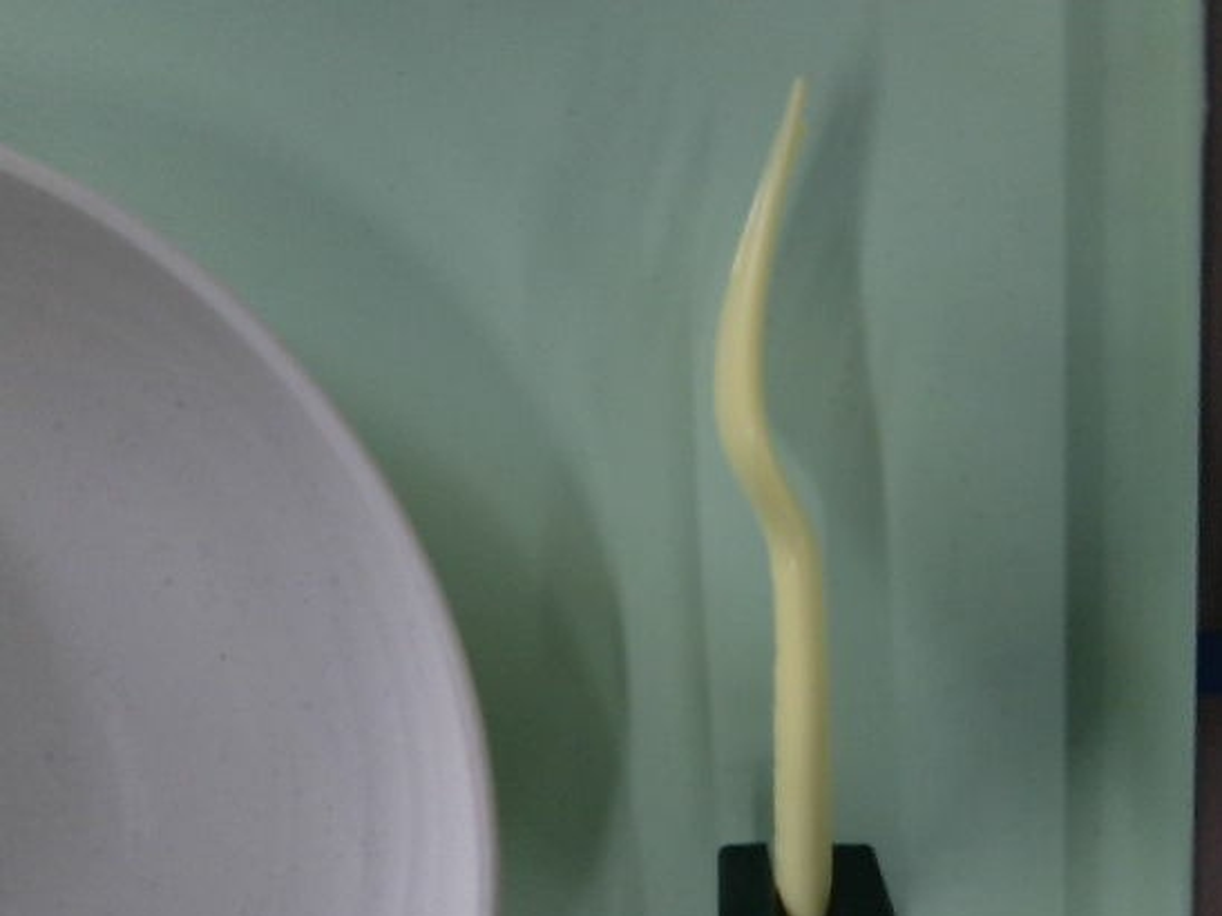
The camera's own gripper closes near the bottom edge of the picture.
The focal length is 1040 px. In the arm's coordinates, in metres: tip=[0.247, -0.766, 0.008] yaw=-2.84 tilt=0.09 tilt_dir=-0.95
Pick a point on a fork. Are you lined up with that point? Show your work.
Fork: pixel (753, 441)
Spot straight below the gripper: (796, 911)
Offset right in the picture: about -0.005 m
Offset up in the picture: about 0.073 m
Picture right, in the arm's axes = (cos(yaw), sin(yaw)) = (cos(-2.84), sin(-2.84)) = (-0.955, -0.297)
Picture up, in the arm's axes = (-sin(yaw), cos(yaw)) = (0.297, -0.955)
Move = offset right * picture right + offset up * picture up = -0.005 * (-0.955, -0.297) + 0.073 * (0.297, -0.955) = (0.026, -0.068) m
Target = tip + move = (0.247, -0.766) + (0.026, -0.068) = (0.273, -0.834) m
Length of the move = sqrt(0.026^2 + (-0.068)^2) = 0.073 m
Lined up (within 0.02 m)? 0.073 >= 0.02, so no
